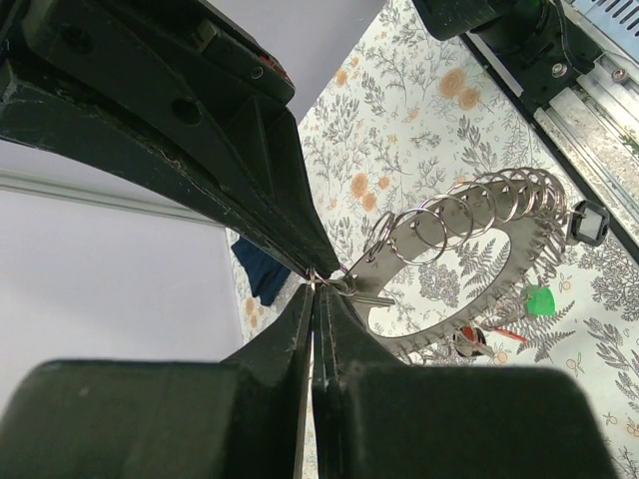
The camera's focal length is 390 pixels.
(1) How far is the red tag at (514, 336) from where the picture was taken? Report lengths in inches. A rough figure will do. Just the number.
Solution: 16
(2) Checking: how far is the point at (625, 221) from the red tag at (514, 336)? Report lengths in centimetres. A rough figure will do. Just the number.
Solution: 15
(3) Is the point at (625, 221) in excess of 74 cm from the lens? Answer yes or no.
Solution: No
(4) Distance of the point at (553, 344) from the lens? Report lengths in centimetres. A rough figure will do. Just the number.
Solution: 37
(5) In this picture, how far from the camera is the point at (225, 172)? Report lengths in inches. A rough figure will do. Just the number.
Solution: 5
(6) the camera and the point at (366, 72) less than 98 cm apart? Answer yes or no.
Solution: Yes
